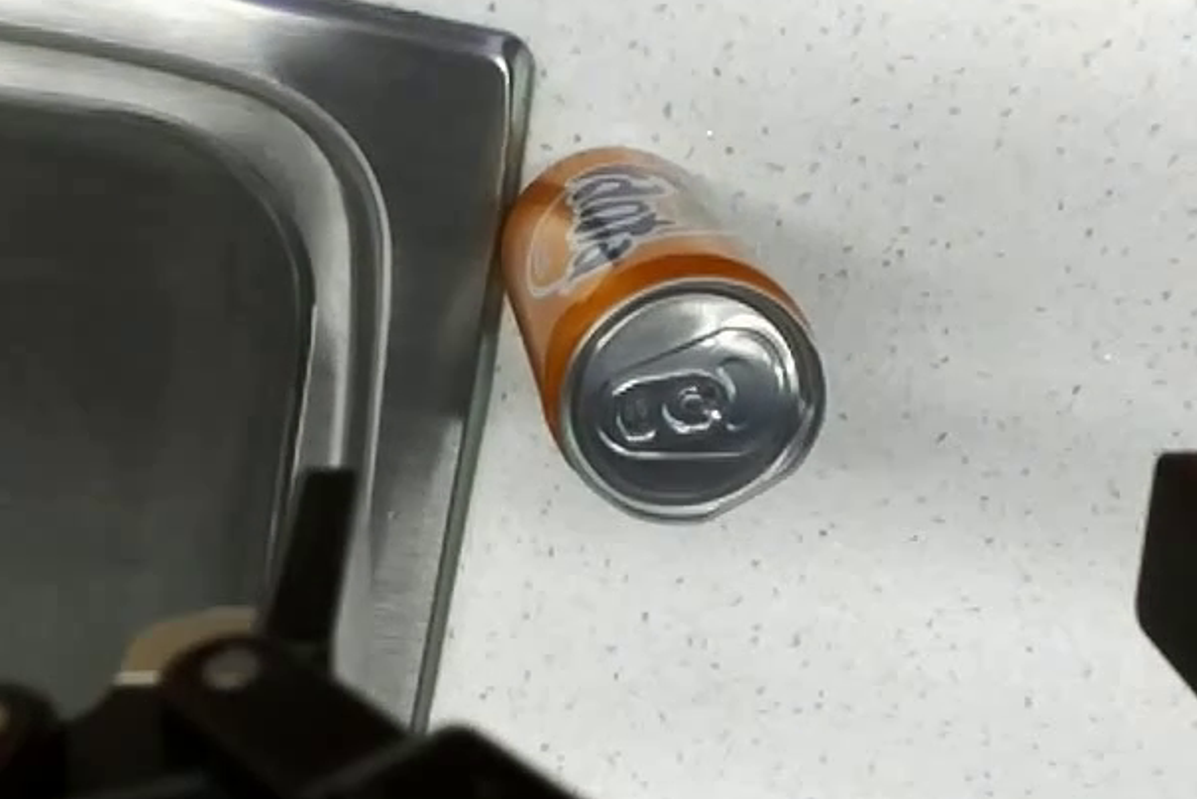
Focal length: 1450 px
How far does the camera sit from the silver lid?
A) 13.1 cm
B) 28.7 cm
B) 28.7 cm
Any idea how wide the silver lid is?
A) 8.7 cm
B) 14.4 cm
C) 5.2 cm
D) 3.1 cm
C) 5.2 cm
